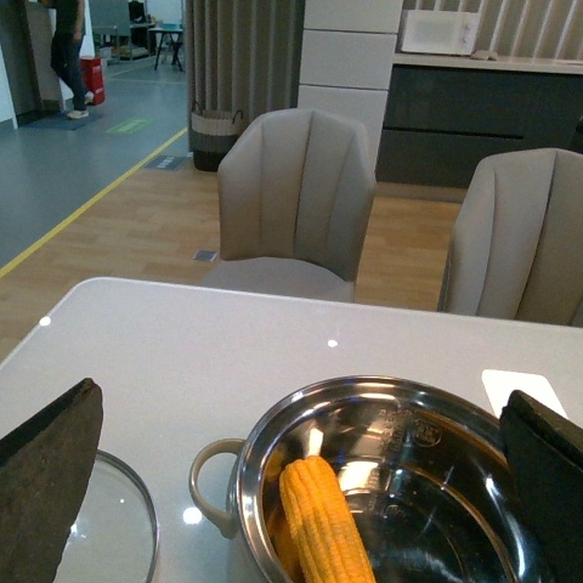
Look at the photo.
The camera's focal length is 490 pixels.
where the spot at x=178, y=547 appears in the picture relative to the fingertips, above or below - below
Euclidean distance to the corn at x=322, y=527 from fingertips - 278mm
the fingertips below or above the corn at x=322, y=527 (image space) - above
